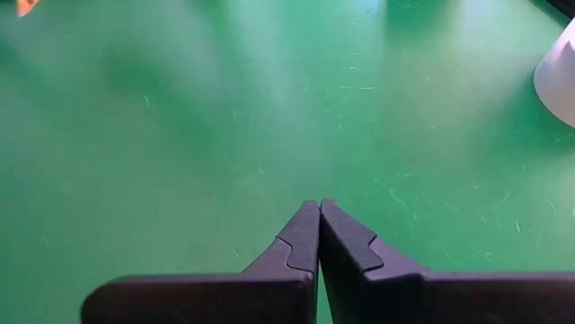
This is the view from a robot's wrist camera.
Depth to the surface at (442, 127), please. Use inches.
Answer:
11
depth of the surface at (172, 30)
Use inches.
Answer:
15
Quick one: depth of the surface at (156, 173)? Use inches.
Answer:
11
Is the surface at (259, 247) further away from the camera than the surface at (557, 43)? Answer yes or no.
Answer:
no
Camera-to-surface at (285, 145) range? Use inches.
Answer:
11
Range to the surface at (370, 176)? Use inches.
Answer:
11
